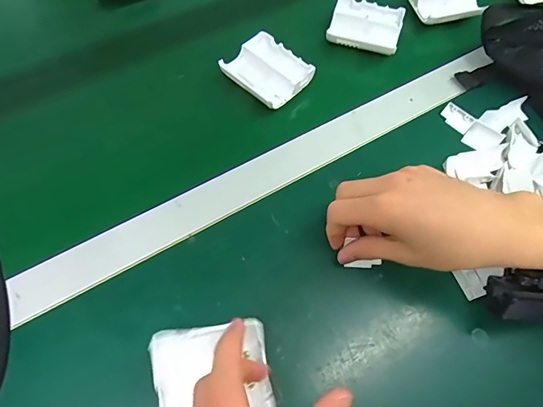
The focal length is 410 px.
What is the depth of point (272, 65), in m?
0.426
